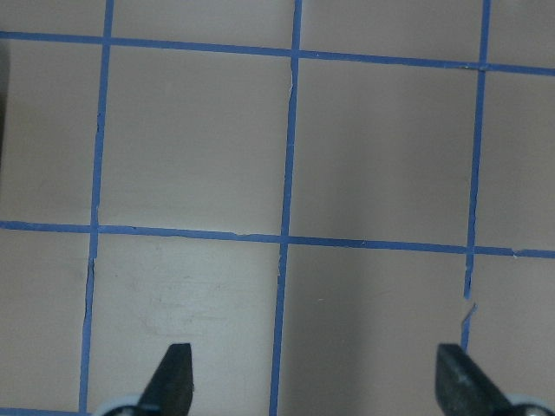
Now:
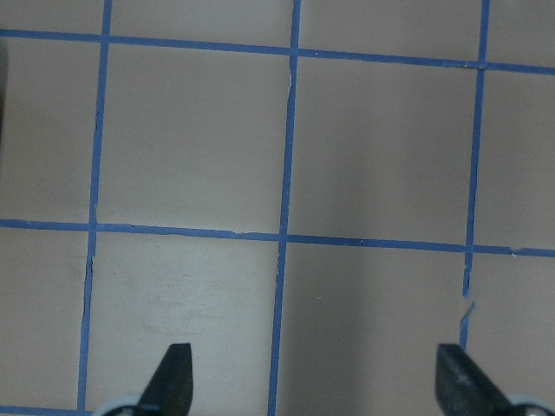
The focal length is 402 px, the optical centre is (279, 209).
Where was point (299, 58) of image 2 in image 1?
[300, 60]
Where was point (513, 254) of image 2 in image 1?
[515, 255]
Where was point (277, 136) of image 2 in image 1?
[279, 138]
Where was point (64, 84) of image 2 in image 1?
[65, 86]
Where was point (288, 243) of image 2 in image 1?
[289, 245]
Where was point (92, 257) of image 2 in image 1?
[93, 259]
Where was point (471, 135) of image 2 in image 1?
[472, 137]
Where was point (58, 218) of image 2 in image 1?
[59, 220]
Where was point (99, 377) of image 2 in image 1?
[100, 379]
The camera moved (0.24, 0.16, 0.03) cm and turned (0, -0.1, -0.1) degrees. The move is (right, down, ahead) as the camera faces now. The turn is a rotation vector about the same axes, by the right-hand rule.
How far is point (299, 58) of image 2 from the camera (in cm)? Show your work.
In image 1: (300, 60)
Lens distortion: small
Without the rotation = (300, 60) rotated by (0, 0.1, 0.1) degrees = (301, 60)
Shift in x = 301 - 299 = 2 px, too small to triangulate
Depth ~ 51.1 cm
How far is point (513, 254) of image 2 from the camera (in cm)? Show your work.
In image 1: (515, 255)
Lens distortion: small
Without the rotation = (515, 255) rotated by (0, 0.1, 0.1) degrees = (516, 255)
Shift in x = 516 - 513 = 3 px, too small to triangulate
Depth ~ 51.7 cm
